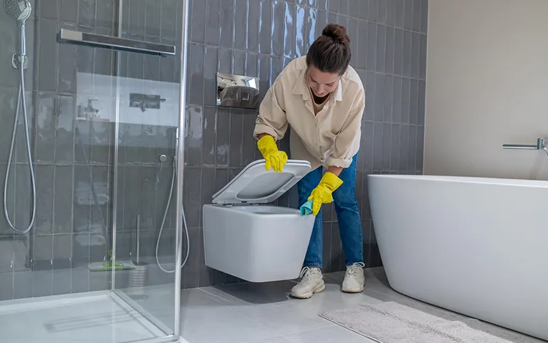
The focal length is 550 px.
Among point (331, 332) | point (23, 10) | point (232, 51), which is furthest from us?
point (232, 51)

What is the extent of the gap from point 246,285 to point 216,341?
0.99 metres

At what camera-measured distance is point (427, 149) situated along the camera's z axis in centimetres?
398

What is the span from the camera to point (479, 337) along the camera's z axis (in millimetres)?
2256

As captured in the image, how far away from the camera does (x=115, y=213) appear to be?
2.19 meters

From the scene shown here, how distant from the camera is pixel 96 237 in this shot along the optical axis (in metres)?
2.17

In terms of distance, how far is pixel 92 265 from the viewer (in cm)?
218

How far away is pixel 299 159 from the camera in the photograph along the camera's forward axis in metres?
3.07

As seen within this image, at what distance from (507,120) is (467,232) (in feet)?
4.01

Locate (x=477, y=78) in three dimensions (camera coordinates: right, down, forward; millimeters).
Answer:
(1327, -606, 3590)

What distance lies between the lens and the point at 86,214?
7.19 ft

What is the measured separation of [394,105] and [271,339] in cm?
216

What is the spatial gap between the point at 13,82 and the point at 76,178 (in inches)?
17.8

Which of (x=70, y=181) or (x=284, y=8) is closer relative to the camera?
(x=70, y=181)

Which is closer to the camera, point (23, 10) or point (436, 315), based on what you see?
point (23, 10)

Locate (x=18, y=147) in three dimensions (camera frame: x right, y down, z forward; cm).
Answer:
(-87, -8, 188)

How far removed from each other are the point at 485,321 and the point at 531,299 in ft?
1.00

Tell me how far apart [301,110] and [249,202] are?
598 mm

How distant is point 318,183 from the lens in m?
3.04

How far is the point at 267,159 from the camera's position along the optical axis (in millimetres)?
2643

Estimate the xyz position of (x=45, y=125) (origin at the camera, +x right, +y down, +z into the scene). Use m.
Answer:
(-0.83, -0.17, 2.00)

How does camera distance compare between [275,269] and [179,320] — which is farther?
[275,269]

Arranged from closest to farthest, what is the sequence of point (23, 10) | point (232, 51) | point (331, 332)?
point (23, 10)
point (331, 332)
point (232, 51)
